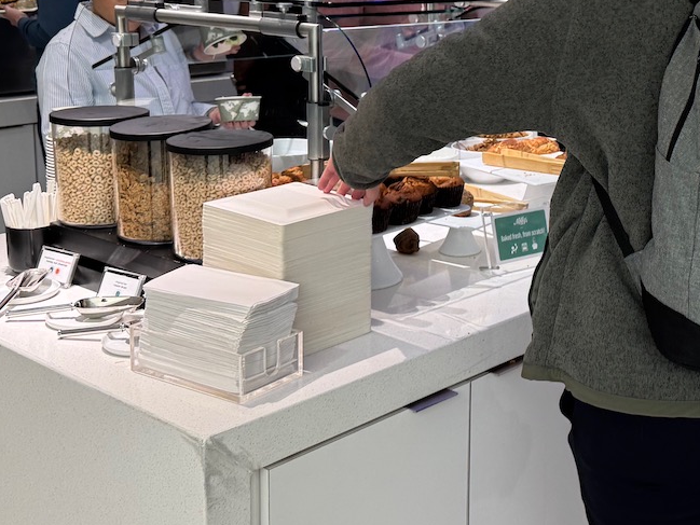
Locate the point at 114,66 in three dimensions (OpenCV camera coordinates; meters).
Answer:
(-0.54, -0.46, 2.62)

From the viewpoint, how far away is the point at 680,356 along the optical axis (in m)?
1.35

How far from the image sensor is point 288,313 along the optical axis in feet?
5.59

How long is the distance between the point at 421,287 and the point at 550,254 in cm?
60

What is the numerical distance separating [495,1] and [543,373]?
3.63ft

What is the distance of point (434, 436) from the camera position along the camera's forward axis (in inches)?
73.7

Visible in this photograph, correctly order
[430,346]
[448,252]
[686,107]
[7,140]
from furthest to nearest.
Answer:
[7,140]
[448,252]
[430,346]
[686,107]

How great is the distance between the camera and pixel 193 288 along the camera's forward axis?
1.69 metres

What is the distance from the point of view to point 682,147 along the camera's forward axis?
1.27m

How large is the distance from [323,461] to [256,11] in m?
0.86

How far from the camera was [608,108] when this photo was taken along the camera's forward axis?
4.47 ft

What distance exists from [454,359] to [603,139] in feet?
1.97

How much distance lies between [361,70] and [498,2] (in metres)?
0.42

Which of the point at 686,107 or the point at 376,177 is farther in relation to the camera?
the point at 376,177

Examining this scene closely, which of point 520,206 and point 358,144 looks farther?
point 520,206

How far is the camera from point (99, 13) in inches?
115

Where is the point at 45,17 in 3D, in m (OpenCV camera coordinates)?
(-1.09, -0.89, 4.11)

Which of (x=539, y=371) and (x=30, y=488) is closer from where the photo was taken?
(x=539, y=371)

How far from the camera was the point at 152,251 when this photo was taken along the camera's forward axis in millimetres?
2102

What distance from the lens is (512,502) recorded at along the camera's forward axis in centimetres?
206

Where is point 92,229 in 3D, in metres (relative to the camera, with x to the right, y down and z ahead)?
(-0.48, -0.07, 2.21)

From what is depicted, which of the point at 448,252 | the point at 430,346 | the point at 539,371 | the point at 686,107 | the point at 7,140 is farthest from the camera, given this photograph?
the point at 7,140

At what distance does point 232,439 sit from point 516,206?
1.10m
